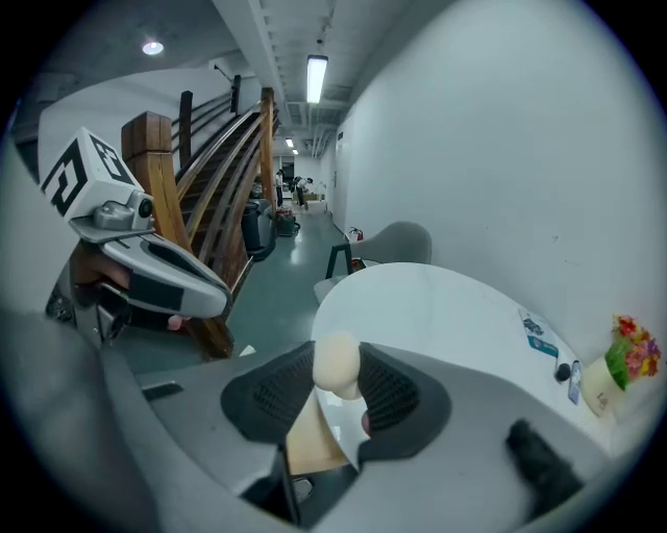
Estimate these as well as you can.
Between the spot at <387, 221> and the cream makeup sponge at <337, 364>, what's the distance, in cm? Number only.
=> 127.4
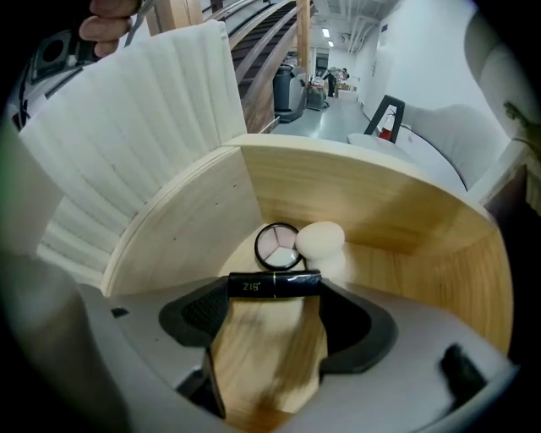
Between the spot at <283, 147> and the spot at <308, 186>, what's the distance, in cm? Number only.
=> 3.1
